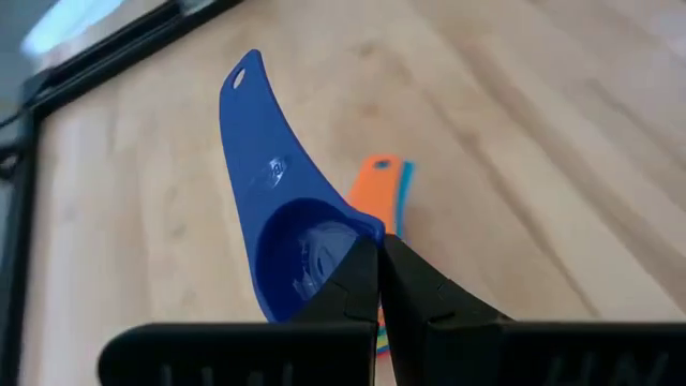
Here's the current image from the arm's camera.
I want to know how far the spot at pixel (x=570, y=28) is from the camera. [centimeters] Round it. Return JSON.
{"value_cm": 33}
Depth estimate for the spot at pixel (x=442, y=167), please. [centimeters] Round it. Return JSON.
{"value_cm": 30}
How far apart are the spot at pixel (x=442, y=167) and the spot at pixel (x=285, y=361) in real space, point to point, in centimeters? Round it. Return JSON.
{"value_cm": 29}
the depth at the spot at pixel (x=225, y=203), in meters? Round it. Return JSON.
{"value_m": 0.36}
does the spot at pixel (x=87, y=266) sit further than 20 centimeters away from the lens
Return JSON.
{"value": true}
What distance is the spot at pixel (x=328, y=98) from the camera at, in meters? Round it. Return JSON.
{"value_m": 0.38}
